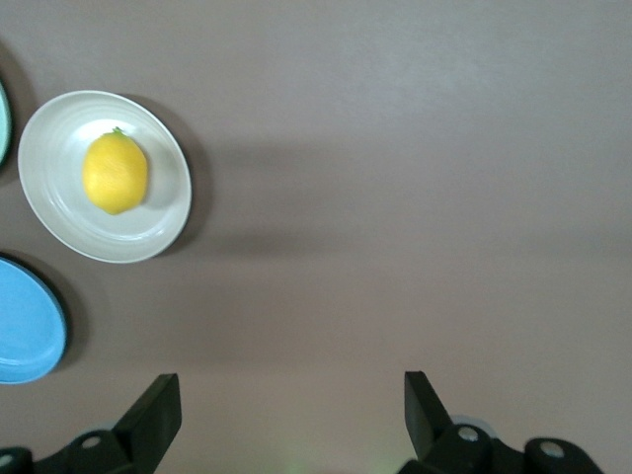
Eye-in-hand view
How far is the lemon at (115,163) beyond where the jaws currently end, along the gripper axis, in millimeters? 240
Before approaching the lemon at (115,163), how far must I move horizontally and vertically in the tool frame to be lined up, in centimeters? 19.4 left and 11.0 up
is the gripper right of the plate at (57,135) Yes.
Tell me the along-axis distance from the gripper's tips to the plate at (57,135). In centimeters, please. 29.1
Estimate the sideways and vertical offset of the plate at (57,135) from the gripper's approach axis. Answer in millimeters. 285 left and 145 up
